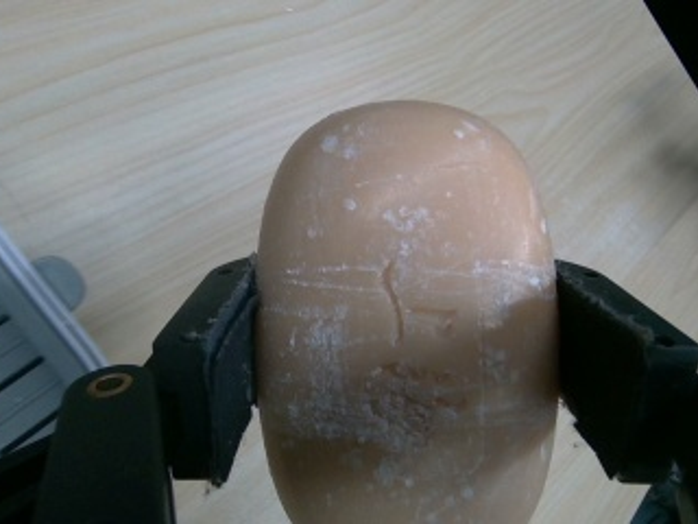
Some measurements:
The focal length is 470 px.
(1) please estimate depth for the tan oval soap bar @ (404, 271)
Roughly is fine. Reply in plain English.
Solution: The camera is 8 cm from the tan oval soap bar @ (404, 271).
(2) Distance between the tan oval soap bar @ (404, 271) and point (241, 335) please
Roughly is fine. Reply in plain English.
Solution: 3 cm
(3) distance point (686, 136) and point (101, 289)
Roughly is fine. Reply in plain English.
Solution: approx 48 cm
(4) Report the depth difference of point (101, 289) with respect to point (241, 335). Roughly is fine. Reply in plain English.
Solution: Looks like 11 cm.
(5) Can you measure point (46, 337) to point (352, 356)? Roughly is fine. Reply in plain English.
Solution: About 14 cm.
(6) Measure how far point (644, 341) and point (369, 254) are from each other. Roughly is fine. Reply in plain English.
Solution: I get 4 cm.
